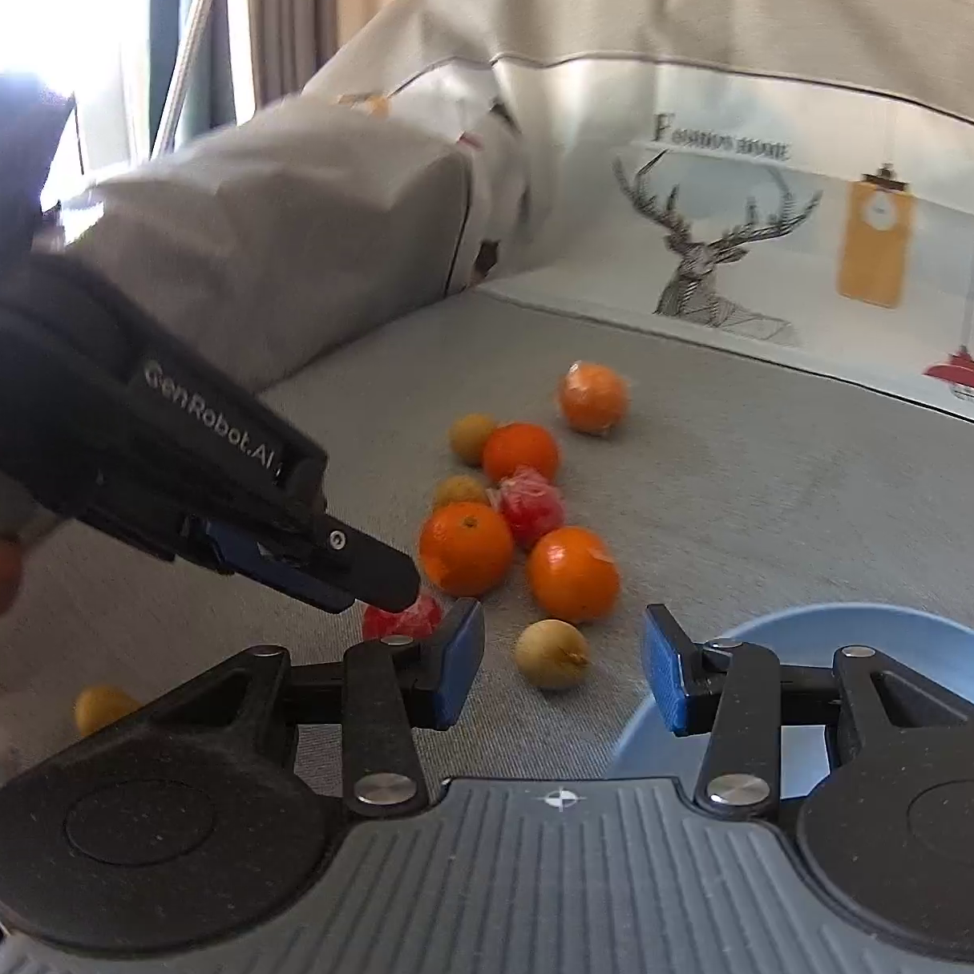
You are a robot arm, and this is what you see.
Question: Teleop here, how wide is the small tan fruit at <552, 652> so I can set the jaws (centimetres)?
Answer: 2.7 cm

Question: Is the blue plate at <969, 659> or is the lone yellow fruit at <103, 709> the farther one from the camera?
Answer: The blue plate

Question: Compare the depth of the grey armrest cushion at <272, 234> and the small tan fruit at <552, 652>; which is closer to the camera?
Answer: The small tan fruit

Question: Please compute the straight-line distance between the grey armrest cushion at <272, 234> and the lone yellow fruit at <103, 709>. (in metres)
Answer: 0.265 m

